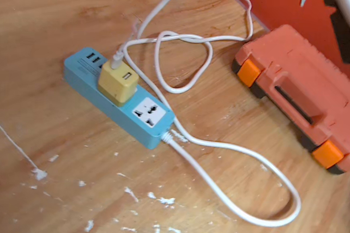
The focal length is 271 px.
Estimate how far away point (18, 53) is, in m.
0.372
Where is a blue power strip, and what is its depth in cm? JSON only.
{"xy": [83, 77], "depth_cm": 35.5}
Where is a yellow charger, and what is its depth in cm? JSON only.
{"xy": [117, 81], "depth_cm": 31.8}
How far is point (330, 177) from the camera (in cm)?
46.6
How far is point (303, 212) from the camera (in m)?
0.403
